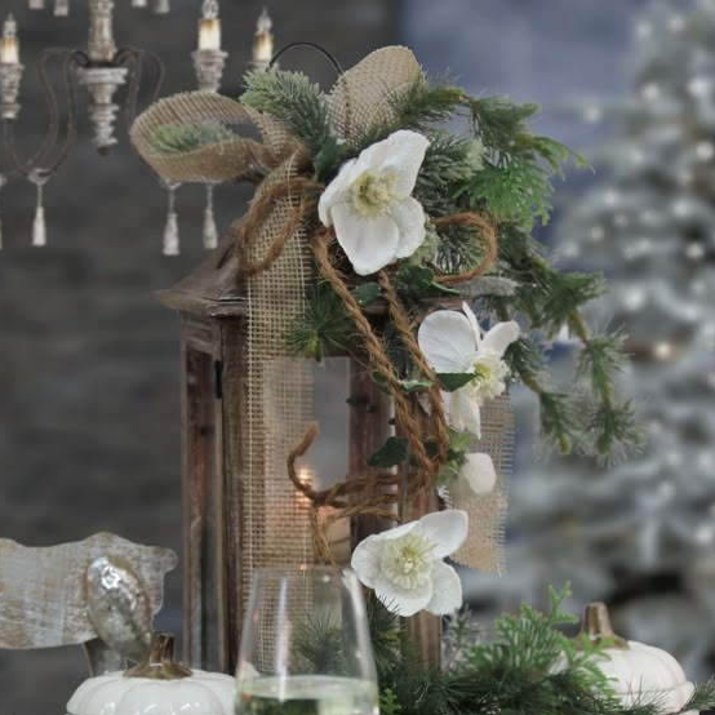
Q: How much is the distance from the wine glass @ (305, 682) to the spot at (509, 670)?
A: 0.49 metres
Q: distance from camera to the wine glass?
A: 1.81 metres
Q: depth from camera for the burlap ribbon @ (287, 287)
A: 2.26 metres
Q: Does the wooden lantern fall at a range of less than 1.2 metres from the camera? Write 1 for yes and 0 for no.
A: 0
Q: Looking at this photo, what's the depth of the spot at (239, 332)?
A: 2.34 metres
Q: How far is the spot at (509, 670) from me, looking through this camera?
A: 2.27 metres
